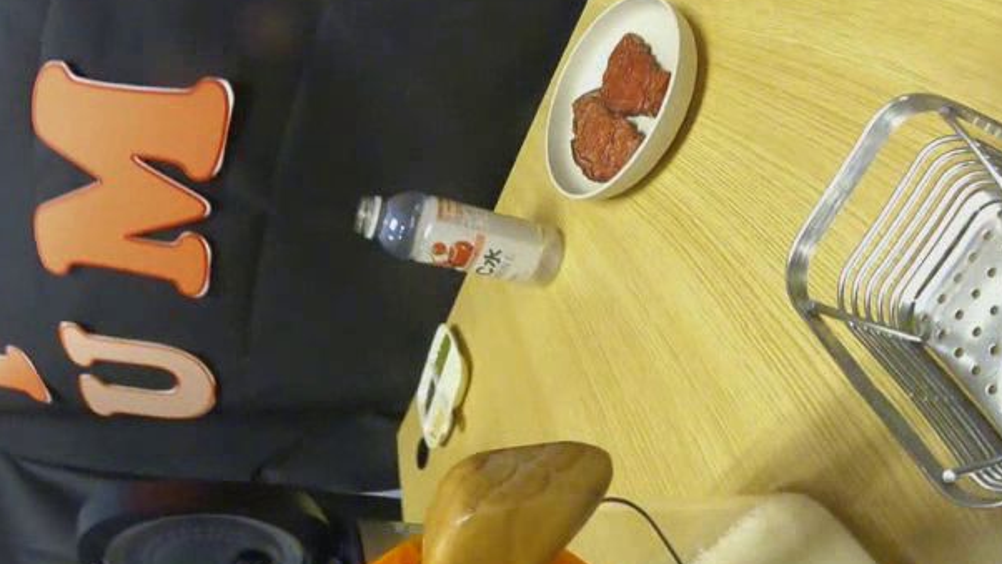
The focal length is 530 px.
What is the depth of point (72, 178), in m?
0.59
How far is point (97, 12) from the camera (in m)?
0.46
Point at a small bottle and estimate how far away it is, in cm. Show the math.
Location: (443, 233)
Edges: (356, 212), (559, 260)
Size in pixels = sqrt((559 - 356)^2 + (260 - 212)^2) = 209 px
True size: about 18.7 cm
Distance = focal length * true size / size in pixels = 530 * 18.7 / 209 = 47.4 cm
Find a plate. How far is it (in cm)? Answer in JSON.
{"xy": [643, 12], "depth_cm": 37.6}
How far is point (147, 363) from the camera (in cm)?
83.0
